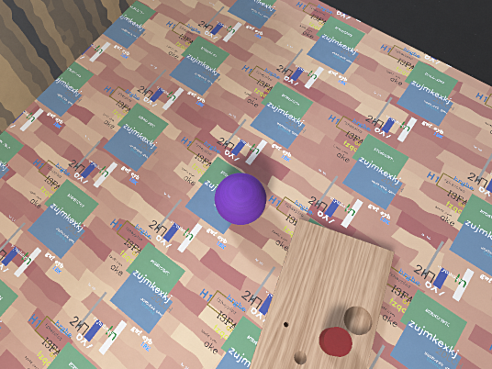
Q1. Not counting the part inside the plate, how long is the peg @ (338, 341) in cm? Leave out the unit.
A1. 3.0

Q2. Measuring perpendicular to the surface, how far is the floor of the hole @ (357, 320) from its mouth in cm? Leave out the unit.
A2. 0.9

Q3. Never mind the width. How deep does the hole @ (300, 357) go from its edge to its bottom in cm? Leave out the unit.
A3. 0.8

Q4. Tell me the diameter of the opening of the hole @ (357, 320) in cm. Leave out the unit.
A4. 3.3

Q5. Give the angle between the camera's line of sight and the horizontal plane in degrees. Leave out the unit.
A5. 70

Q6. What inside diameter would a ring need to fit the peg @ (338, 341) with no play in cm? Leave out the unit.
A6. 3.1

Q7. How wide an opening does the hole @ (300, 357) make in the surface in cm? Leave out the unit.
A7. 1.5

